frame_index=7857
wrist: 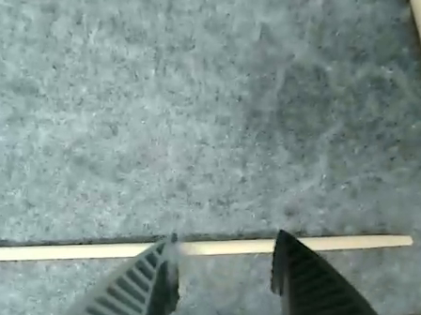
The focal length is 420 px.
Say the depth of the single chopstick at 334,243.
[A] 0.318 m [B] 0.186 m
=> [B]
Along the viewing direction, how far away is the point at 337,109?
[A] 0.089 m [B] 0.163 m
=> [B]
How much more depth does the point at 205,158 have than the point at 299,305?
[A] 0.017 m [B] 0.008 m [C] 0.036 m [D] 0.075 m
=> [D]
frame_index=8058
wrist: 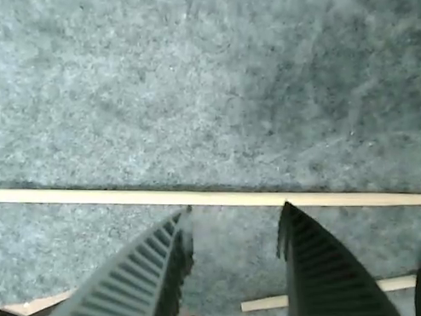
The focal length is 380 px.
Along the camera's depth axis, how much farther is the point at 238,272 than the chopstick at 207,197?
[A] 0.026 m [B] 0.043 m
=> [A]
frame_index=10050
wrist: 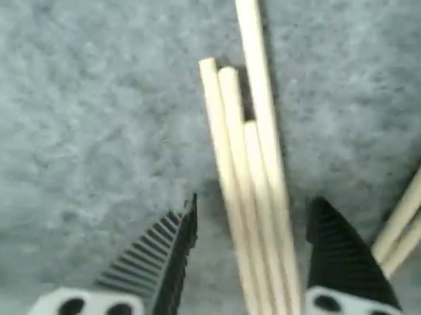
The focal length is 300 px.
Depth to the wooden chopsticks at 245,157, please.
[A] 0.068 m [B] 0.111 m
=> [B]
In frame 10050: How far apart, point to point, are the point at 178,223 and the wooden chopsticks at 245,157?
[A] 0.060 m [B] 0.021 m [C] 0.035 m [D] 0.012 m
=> [C]
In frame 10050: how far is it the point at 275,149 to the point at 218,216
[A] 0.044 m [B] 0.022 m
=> [A]
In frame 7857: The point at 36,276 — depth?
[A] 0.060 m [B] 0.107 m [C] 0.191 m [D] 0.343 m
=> [C]
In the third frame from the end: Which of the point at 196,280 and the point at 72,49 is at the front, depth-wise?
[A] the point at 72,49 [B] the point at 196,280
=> [A]
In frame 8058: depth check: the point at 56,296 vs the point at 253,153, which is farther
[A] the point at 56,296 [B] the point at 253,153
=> [A]
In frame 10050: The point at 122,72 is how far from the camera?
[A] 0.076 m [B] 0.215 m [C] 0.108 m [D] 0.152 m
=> [C]
